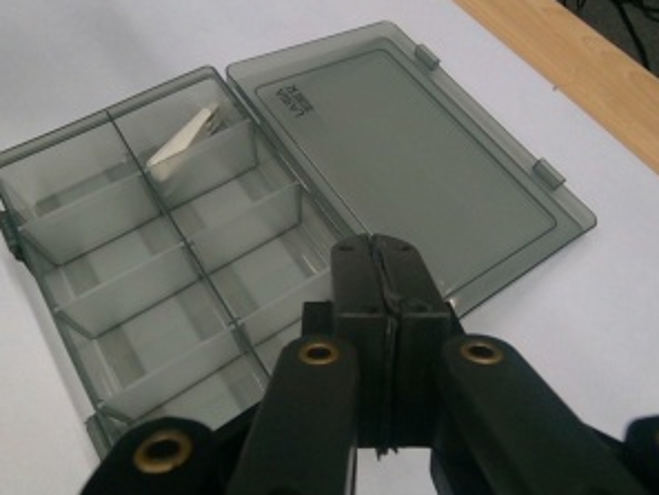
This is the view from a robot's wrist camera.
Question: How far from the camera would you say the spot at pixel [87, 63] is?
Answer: 33.0 centimetres.

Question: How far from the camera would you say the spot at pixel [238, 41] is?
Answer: 34.6 centimetres.

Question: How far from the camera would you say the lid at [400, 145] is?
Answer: 30.9 centimetres.

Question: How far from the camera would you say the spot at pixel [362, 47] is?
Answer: 34.5 centimetres.

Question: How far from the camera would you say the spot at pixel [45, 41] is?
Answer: 33.8 centimetres.

